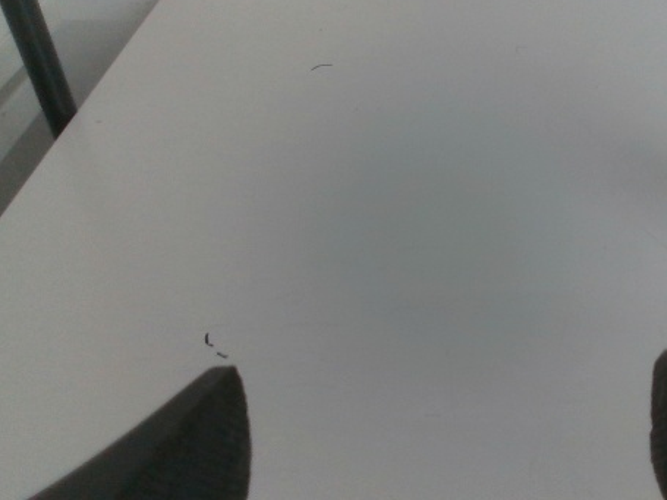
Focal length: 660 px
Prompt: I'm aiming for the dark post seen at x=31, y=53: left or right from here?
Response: Left.

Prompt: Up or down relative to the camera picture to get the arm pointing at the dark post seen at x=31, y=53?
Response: Up.

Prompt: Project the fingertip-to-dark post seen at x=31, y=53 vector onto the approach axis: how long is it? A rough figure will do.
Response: 11 in.

